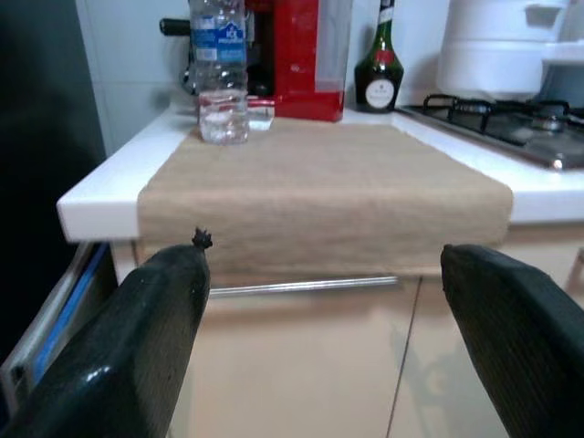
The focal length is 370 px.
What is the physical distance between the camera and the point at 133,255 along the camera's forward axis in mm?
320

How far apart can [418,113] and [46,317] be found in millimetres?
660

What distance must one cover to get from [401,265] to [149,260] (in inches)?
11.60

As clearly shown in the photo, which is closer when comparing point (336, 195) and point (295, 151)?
point (336, 195)

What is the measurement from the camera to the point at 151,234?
30.0 cm

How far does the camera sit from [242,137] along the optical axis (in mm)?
464

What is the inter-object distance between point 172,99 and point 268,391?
0.62 m

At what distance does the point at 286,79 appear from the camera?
23.49 inches

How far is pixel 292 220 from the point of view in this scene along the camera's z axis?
309 mm

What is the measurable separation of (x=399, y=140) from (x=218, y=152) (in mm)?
252

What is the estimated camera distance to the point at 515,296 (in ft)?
0.23

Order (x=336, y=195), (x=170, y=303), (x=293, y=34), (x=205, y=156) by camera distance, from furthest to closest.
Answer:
1. (x=293, y=34)
2. (x=205, y=156)
3. (x=336, y=195)
4. (x=170, y=303)

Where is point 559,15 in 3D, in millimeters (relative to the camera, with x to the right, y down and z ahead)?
(424, -329, 593)

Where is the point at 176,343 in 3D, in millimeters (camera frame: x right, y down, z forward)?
(-24, 25, 77)

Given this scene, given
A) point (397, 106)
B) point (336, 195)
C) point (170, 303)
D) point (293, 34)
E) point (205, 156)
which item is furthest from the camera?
point (397, 106)

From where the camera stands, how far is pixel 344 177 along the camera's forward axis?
1.162ft

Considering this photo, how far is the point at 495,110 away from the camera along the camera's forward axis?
66.2 cm

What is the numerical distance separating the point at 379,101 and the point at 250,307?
21.12 inches

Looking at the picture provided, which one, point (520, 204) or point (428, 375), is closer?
point (520, 204)

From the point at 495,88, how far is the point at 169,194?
59.4 centimetres

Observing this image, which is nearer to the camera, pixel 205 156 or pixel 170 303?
pixel 170 303

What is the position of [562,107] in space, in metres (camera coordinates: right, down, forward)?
(0.480, -0.203, 0.663)

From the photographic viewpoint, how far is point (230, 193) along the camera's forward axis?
0.998 feet
